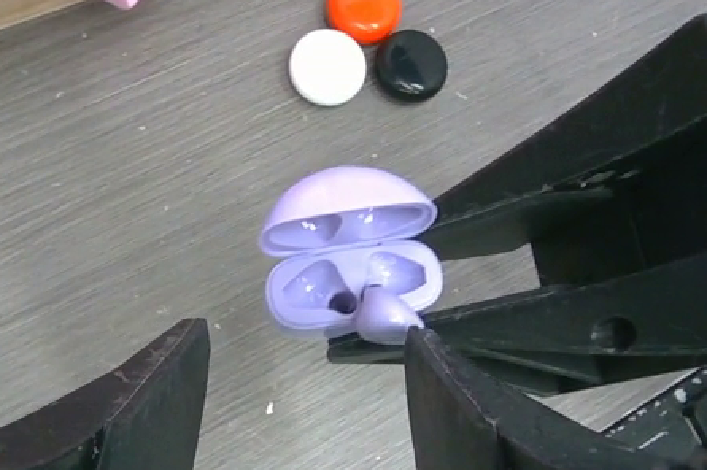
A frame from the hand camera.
1. will need to grip the white disc at [329, 59], how wide is it
Answer in centimeters. Answer in JSON.
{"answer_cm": 4.9}
2. will need to grip the black disc at [410, 64], how wide is it
Answer in centimeters. Answer in JSON.
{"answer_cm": 4.8}
3. Give the depth of the white disc at [329, 59] relative to the camera. Answer in centimeters. Answer in JSON.
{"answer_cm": 39.4}
4. The black disc at [410, 64] or the lilac charging case at [342, 226]: which one is nearer the camera? Answer in JSON.
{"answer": "lilac charging case"}
